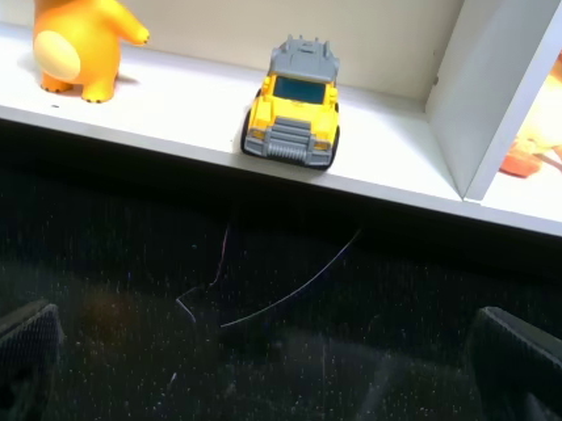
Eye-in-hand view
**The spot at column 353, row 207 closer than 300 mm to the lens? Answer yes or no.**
no

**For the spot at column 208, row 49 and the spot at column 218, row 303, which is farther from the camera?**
The spot at column 208, row 49.

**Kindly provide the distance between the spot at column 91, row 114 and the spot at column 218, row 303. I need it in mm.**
It comes to 173 mm.

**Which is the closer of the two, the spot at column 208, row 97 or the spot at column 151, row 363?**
The nearer one is the spot at column 151, row 363.

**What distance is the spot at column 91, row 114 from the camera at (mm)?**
About 313 mm.

